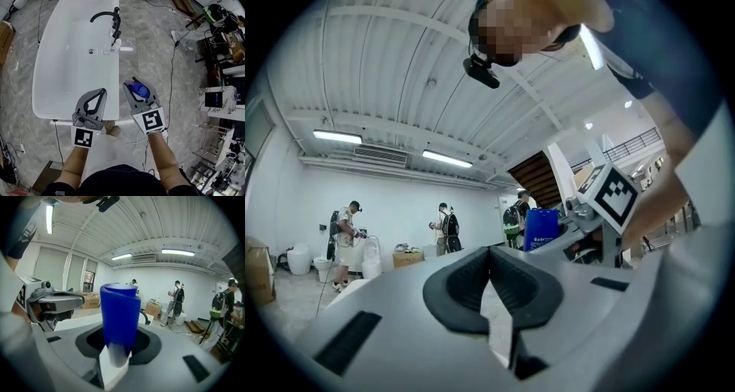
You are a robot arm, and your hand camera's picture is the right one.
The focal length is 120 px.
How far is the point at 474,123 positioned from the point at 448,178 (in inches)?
70.26

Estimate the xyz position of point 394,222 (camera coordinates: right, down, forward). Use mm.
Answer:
(-2364, 757, 2412)

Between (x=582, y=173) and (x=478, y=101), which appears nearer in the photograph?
(x=478, y=101)

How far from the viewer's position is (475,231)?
150.04 inches

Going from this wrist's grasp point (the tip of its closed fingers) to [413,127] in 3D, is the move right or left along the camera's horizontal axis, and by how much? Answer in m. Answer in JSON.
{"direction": "left", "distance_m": 1.396}

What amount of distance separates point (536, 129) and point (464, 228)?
3.423 m

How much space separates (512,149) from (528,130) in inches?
28.28

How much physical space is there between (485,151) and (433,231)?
2.607 m

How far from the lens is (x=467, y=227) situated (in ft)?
12.010

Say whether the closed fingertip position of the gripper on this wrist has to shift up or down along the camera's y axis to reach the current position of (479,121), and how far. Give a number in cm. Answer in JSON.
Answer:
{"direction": "up", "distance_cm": 140.5}

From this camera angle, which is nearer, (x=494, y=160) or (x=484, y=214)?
(x=494, y=160)

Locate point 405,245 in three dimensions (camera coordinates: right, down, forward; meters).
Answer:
(-1.970, 1.262, 2.270)

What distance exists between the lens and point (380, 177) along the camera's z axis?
7.796ft

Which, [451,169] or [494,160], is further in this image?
[451,169]

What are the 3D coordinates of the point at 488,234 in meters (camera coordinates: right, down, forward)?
(0.028, 1.551, 4.100)

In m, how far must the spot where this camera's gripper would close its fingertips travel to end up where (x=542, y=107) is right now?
2.271

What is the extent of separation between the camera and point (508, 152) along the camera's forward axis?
10.083 feet

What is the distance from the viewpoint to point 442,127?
1955 millimetres

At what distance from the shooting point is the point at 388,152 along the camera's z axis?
1998 millimetres

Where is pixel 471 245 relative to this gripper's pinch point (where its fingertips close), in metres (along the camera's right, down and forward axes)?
(-0.532, 1.670, 3.439)

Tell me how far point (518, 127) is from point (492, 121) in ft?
2.018

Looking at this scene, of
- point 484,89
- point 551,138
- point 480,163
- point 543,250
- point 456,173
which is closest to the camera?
point 543,250

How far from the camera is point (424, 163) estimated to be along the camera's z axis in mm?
2981

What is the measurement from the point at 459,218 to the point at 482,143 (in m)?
2.335

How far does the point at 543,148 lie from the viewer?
8.774ft

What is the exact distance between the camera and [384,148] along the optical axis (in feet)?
5.923

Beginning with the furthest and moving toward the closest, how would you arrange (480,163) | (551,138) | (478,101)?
(480,163) → (551,138) → (478,101)
